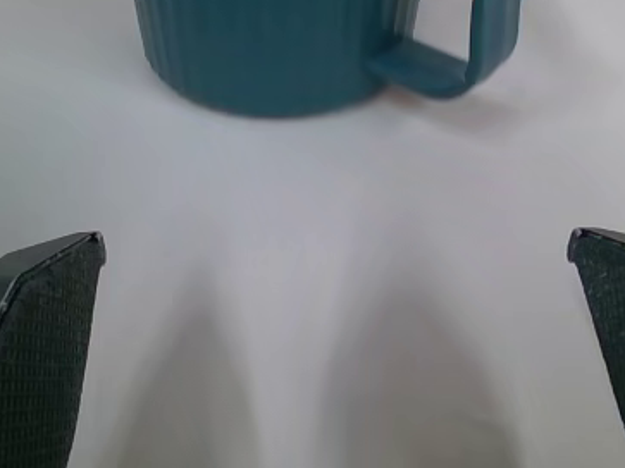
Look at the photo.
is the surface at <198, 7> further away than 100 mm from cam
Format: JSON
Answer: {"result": true}
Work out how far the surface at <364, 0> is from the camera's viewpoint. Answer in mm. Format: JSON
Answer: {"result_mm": 158}
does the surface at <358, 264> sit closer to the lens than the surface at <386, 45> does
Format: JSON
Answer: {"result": true}
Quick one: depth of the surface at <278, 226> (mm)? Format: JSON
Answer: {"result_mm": 154}
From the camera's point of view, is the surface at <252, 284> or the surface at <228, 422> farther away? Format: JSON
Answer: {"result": "surface at <252, 284>"}
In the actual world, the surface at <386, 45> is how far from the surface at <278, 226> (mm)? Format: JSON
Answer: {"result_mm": 55}
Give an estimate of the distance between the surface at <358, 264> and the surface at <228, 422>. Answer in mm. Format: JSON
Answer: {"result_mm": 45}
